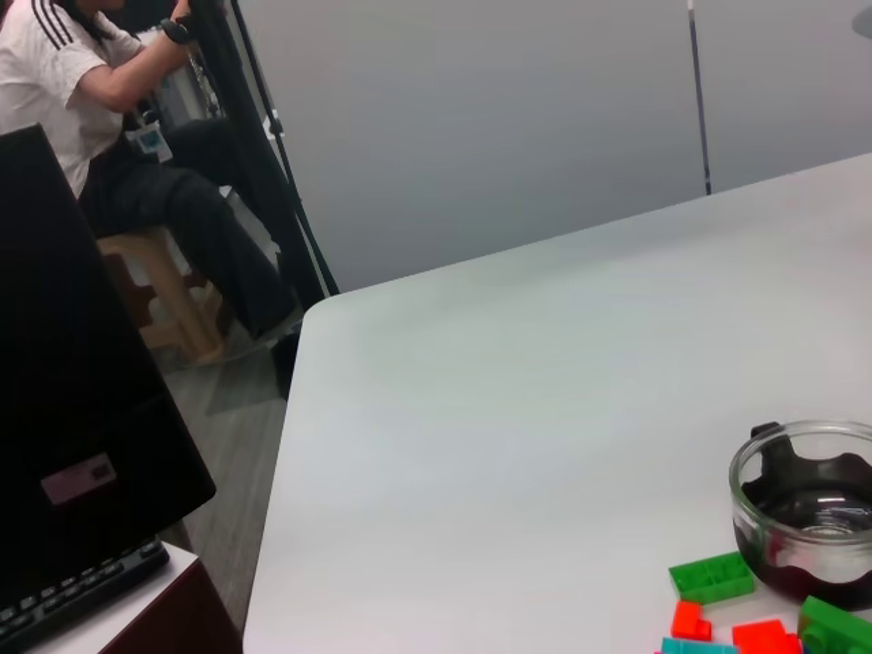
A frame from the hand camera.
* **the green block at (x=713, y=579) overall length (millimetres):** 31
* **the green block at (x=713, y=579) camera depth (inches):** 13.8
